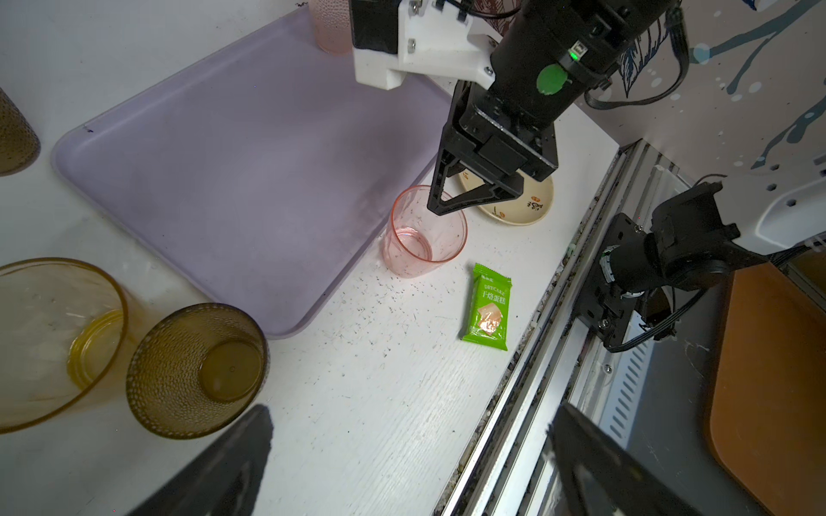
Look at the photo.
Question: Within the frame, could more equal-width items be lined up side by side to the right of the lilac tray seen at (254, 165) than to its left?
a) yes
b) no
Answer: a) yes

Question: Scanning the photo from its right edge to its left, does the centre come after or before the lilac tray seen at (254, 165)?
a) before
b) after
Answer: a) before

